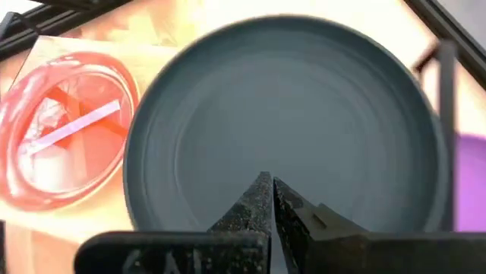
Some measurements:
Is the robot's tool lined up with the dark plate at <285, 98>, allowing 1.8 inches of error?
Yep

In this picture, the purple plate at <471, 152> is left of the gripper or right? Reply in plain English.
The side of the gripper that the purple plate at <471, 152> is on is the right.

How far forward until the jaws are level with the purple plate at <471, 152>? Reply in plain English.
Projected onto the approach axis, the distance from the fingertips to the purple plate at <471, 152> comes to 170 millimeters.

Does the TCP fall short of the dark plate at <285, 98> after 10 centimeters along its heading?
Nope

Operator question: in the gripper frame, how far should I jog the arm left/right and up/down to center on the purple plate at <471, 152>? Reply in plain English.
To center the purple plate at <471, 152> on the tool axis, the gripper moves 261 millimeters right and 62 millimeters down.

